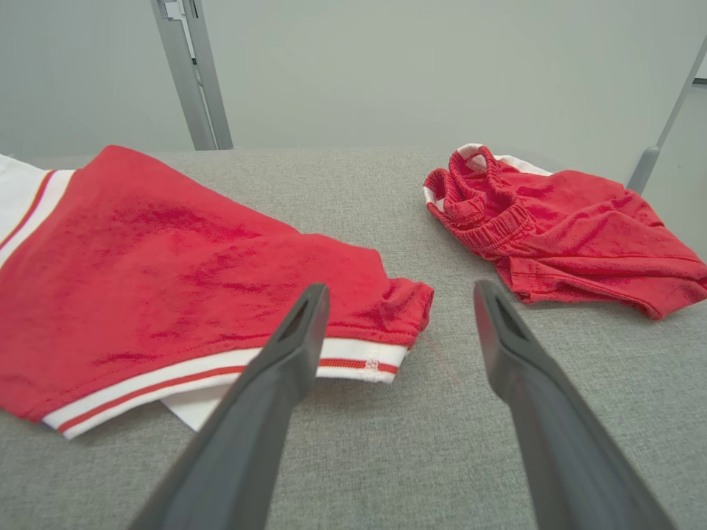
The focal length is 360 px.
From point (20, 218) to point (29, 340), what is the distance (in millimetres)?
94

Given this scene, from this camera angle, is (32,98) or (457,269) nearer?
(457,269)

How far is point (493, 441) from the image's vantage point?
164mm

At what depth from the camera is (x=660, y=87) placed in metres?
0.69

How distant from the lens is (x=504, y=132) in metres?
0.75

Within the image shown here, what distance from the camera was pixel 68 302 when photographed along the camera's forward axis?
19.7cm

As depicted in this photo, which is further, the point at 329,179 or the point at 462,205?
the point at 329,179

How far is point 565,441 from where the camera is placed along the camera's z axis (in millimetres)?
61

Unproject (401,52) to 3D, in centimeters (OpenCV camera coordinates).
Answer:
(8.8, -39.2, 65.6)

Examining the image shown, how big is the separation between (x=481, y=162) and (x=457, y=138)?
1.719 ft

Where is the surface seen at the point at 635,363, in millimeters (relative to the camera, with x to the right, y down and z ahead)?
(161, 57, 192)

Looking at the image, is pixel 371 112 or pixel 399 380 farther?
pixel 371 112

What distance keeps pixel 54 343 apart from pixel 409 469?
179 millimetres

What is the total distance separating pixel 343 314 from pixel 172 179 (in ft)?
0.50

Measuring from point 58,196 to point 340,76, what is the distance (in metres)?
0.56

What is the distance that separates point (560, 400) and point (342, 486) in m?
0.12

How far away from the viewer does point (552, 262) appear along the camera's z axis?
0.22 metres

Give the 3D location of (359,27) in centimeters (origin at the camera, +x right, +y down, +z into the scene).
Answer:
(0.9, -41.8, 63.0)

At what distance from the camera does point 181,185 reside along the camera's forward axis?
236mm

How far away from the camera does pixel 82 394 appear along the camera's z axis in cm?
16.8

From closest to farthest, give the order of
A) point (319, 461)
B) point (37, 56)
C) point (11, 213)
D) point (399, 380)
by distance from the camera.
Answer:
point (319, 461)
point (399, 380)
point (11, 213)
point (37, 56)

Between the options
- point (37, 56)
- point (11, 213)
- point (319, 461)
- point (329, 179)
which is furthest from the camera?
point (37, 56)

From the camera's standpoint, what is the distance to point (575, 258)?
22.4cm
